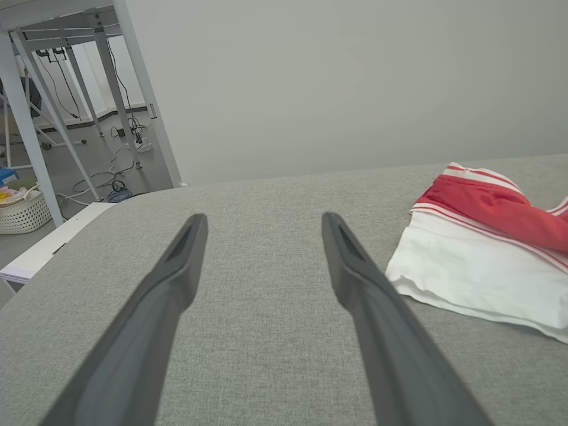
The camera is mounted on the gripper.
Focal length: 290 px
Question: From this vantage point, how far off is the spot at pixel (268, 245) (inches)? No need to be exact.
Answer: 12 in or so.

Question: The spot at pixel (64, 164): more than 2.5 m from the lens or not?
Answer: no

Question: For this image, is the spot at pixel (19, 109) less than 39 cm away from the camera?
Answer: no

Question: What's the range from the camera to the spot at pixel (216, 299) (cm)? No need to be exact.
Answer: About 26 cm from the camera.

